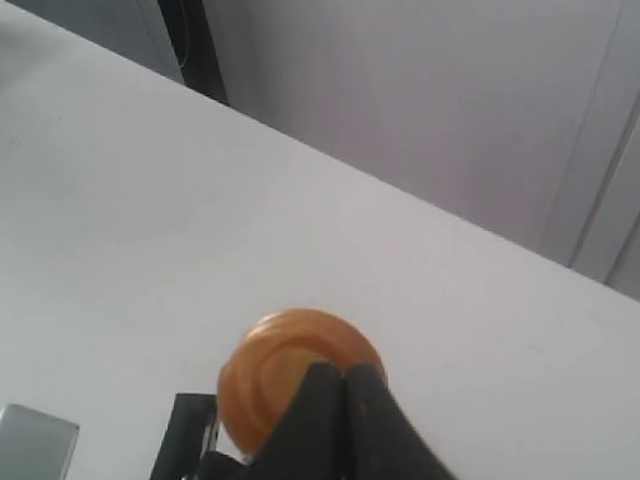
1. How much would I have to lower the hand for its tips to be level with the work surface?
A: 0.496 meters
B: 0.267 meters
B
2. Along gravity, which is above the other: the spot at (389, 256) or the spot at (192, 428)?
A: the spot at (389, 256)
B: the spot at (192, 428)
B
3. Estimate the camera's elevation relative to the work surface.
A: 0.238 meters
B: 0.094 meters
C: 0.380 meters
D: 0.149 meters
C
